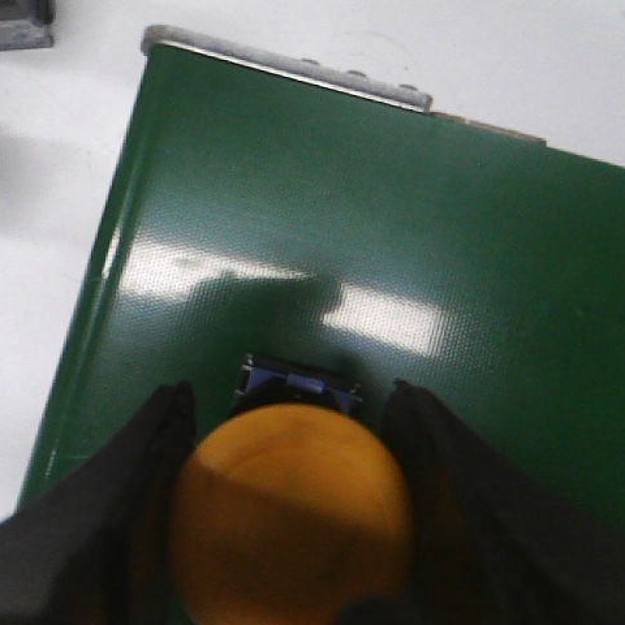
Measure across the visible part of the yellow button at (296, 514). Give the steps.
Actual size ≈ 3.7 cm
Endpoints: (172, 514), (409, 514)
Size in the image = 409 - 172 = 237 px
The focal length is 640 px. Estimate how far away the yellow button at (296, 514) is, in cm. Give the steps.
Distance = focal length × actual size / size in the image = 640 × 3.7 / 237 = 10.0 cm
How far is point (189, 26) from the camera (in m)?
0.243
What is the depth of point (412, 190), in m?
0.171
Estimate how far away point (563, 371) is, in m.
0.169
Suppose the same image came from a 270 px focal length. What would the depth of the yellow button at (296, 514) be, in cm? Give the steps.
Distance = focal length × actual size / size in the image = 270 × 3.7 / 237 = 4.2 cm
